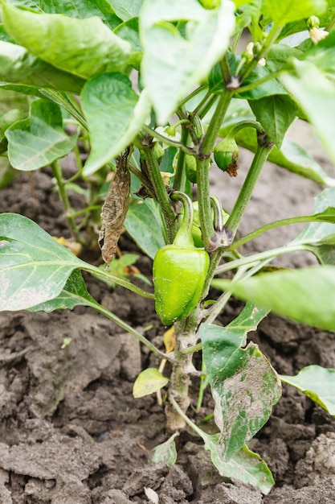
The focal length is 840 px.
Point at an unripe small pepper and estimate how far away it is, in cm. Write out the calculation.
Position in the image: (180, 270)
Edges: (170, 324), (188, 196)
Span in the image = √((188 − 170)² + (324 − 196)²) = 129 px
Physical span ≈ 9.6 cm
Distance = focal length × physical span ÷ span in the image = 840 × 9.6 ÷ 129 = 62.5 cm
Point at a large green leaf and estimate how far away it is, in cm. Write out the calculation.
Position in the image: (238, 380)
Edges: (242, 446), (243, 309)
Span in the image = √((243 − 242)² + (446 − 309)²) = 137 px
Physical span ≈ 10.4 cm
Distance = focal length × physical span ÷ span in the image = 840 × 10.4 ÷ 137 = 63.8 cm
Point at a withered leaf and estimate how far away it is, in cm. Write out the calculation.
Position in the image: (115, 209)
Edges: (107, 266), (127, 149)
Span in the image = √((127 − 107)² + (266 − 149)²) = 119 px
Physical span ≈ 9.2 cm
Distance = focal length × physical span ÷ span in the image = 840 × 9.2 ÷ 119 = 64.9 cm
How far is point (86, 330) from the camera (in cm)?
85.1
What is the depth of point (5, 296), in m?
0.637
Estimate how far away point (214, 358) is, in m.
0.636
